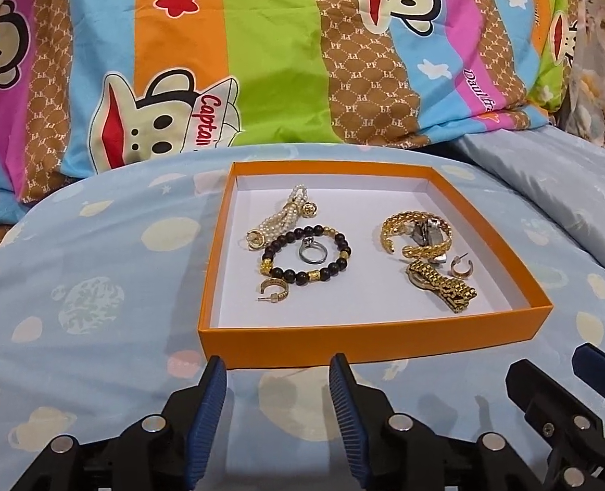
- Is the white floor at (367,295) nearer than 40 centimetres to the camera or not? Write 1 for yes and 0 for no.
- 1
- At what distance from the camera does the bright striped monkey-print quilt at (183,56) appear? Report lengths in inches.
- 14.7 inches, roughly.
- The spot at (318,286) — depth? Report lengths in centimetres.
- About 20.6 centimetres from the camera.
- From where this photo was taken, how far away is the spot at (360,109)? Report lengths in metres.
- Looks like 0.432 metres.
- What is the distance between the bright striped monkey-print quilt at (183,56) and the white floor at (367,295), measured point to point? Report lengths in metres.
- roughly 0.402 metres
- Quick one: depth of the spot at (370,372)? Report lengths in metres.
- I'd estimate 0.153 metres.
